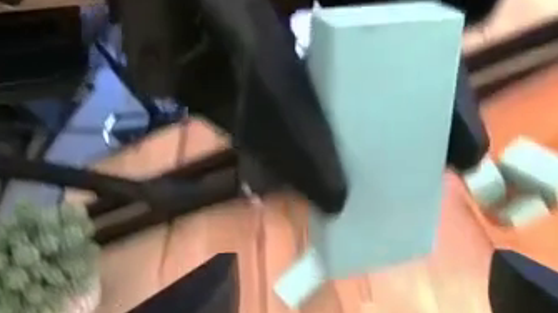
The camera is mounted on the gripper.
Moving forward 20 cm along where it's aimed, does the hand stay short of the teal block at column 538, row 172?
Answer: Yes
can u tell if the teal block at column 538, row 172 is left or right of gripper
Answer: Right
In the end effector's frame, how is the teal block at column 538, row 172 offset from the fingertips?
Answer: Right by 17.0 cm, down by 9.1 cm, forward by 32.0 cm
